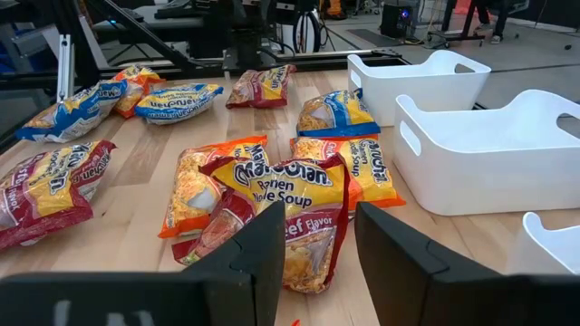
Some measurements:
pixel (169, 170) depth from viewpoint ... 36.5 cm.
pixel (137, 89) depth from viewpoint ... 52.9 cm.
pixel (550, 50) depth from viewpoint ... 371.4 cm.
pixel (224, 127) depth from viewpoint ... 45.9 cm.
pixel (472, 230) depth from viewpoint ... 28.2 cm.
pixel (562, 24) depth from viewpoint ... 408.9 cm.
